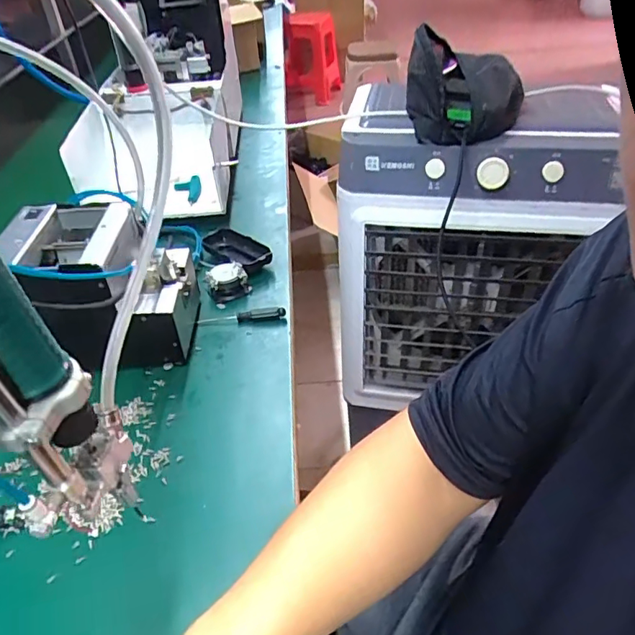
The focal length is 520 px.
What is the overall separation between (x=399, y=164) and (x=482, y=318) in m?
0.305

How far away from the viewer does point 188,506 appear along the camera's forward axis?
0.469m

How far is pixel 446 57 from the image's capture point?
76.6 centimetres

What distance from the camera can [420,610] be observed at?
1.615 ft

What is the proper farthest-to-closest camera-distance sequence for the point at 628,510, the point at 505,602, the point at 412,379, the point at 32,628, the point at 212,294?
the point at 412,379, the point at 212,294, the point at 32,628, the point at 505,602, the point at 628,510

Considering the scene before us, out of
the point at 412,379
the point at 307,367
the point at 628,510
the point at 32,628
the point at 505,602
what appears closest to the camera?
the point at 628,510

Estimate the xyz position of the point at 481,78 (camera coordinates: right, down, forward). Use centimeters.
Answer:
(21.4, -31.3, 67.6)

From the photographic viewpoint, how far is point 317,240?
203.3cm

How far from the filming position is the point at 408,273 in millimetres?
774

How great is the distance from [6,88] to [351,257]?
1.187 meters

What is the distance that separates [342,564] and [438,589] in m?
0.212

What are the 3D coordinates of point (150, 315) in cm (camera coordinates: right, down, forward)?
(-17.5, -0.2, 54.3)

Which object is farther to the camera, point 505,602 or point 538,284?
point 538,284

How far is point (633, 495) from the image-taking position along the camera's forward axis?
0.259m

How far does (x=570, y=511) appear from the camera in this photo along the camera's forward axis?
299 millimetres

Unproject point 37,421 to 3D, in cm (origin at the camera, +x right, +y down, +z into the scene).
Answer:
(-13.7, 5.1, 25.2)

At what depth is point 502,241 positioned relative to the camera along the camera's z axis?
71.5 cm

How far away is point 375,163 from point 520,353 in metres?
0.426

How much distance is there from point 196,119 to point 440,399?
2.294 feet

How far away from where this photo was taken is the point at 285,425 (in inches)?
20.83

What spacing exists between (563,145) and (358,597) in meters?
0.585

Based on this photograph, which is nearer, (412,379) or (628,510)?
(628,510)

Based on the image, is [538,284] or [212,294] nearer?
[212,294]
